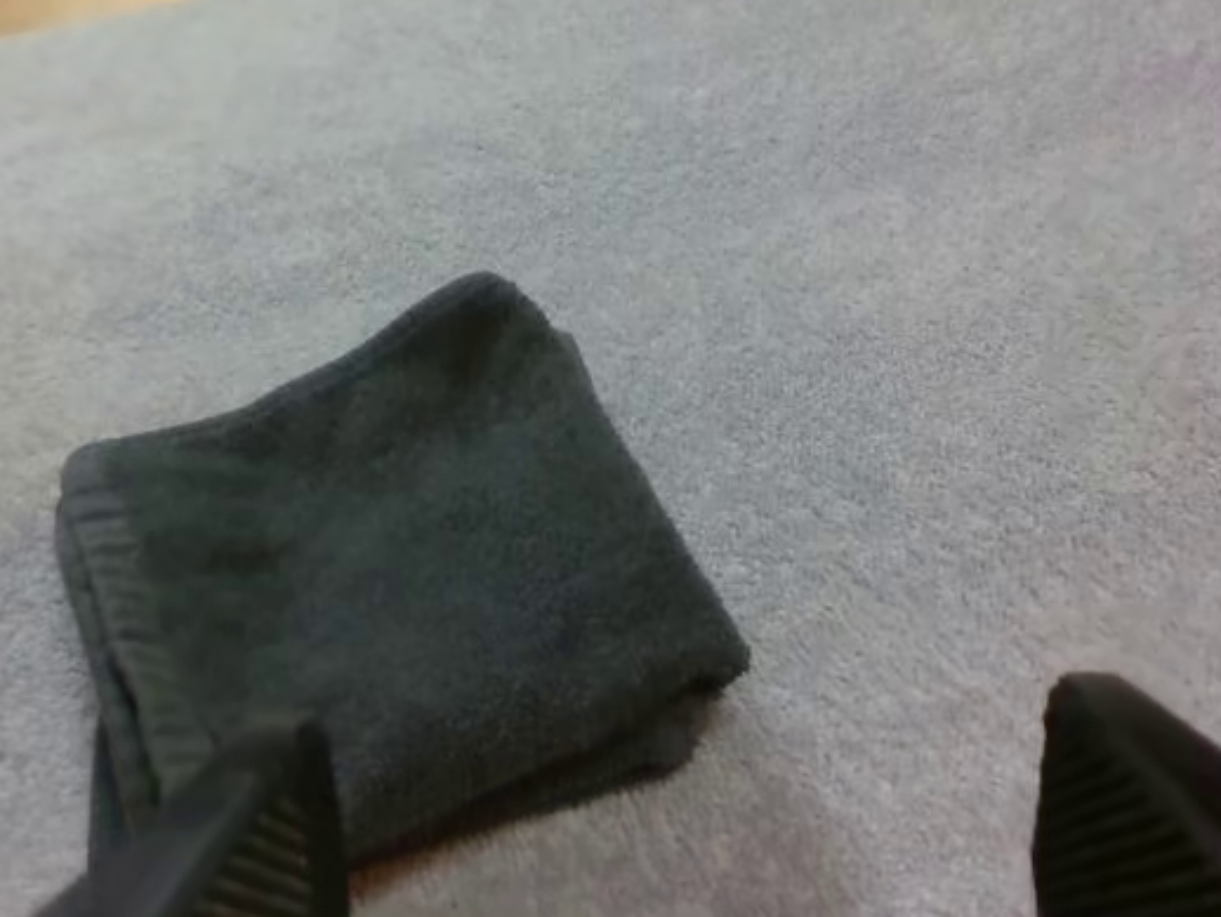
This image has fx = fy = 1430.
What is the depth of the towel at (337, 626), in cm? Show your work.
True size ≈ 14.1 cm
Edge pixels: (101, 732), (650, 486)
Size in pixels = √((650 − 101)² + (732 − 486)²) = 602 px
Distance = focal length × true size ÷ size in pixels = 1430 × 14.1 ÷ 602 = 33.5 cm
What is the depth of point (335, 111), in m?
0.528
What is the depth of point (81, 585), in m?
0.365
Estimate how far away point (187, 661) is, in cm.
34.1
